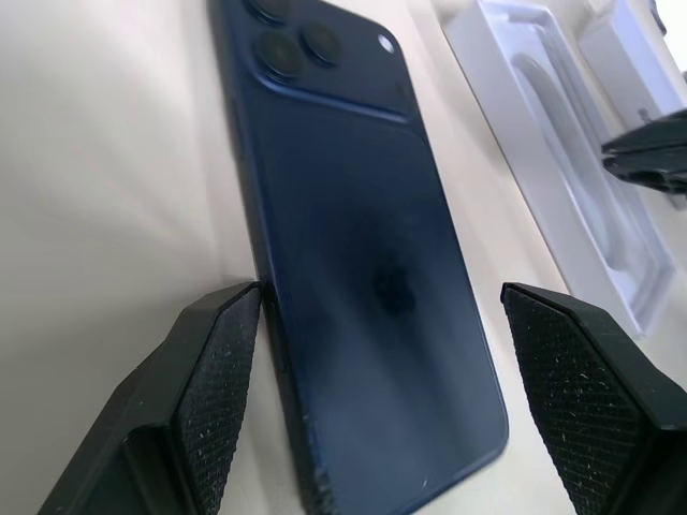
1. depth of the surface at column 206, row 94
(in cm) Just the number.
11.6
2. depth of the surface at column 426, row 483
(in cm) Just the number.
11.0
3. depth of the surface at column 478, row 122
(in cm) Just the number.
20.8
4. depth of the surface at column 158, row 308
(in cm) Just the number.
9.3
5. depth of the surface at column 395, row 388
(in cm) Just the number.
11.0
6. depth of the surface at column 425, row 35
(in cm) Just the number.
20.2
